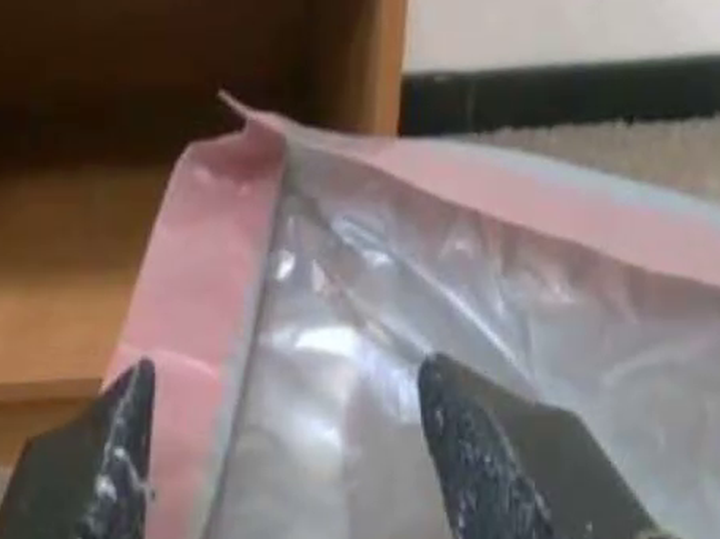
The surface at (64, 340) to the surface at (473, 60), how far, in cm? 45.1
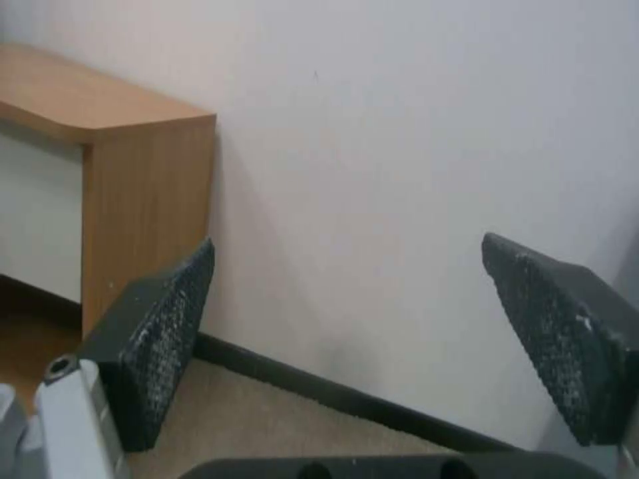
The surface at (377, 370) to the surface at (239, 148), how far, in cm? 47.2
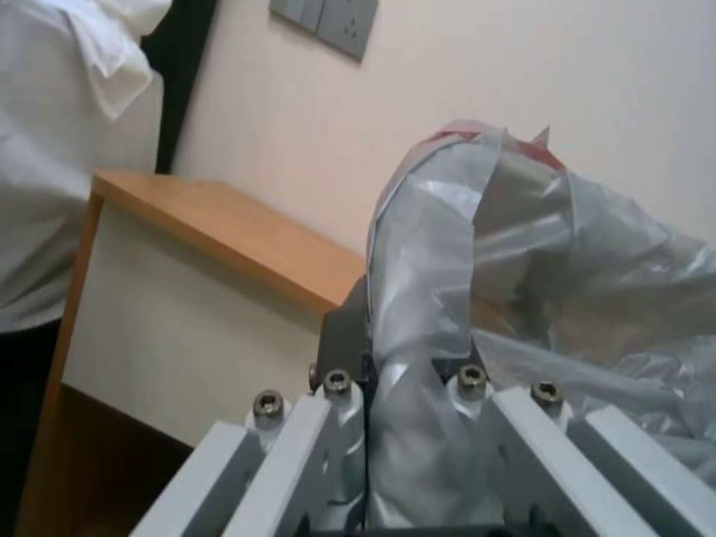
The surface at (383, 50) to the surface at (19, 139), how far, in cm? 48.5
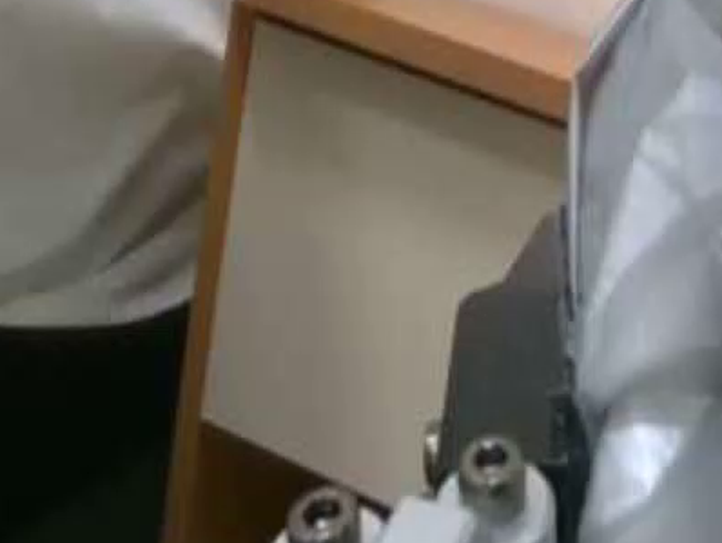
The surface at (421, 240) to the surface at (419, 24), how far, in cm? 7.2
